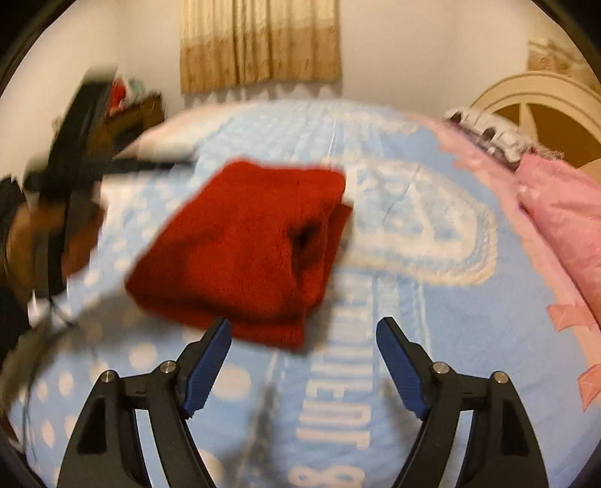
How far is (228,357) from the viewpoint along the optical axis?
6.32 inches

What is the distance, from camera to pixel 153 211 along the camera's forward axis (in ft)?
1.095

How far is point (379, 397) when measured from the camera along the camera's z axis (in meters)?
0.134

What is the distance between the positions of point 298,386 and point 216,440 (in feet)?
0.235

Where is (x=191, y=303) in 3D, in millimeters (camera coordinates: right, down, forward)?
(-99, 39, 187)

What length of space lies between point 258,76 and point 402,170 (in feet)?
6.185

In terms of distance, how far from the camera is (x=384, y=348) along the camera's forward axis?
0.329 feet

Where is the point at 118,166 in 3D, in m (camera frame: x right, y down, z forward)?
(-0.127, -0.065, 0.113)

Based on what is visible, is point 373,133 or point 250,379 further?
point 373,133

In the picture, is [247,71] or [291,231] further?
[247,71]

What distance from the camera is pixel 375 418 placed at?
4.77 inches

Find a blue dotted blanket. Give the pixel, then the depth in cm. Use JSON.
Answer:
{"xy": [432, 300], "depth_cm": 19.9}

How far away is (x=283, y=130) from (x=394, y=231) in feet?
1.580

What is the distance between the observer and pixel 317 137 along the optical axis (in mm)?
528

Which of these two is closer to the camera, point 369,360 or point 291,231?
point 369,360

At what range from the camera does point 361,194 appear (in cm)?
34.0

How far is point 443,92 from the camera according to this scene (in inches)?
53.83

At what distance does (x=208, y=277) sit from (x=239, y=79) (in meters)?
2.156
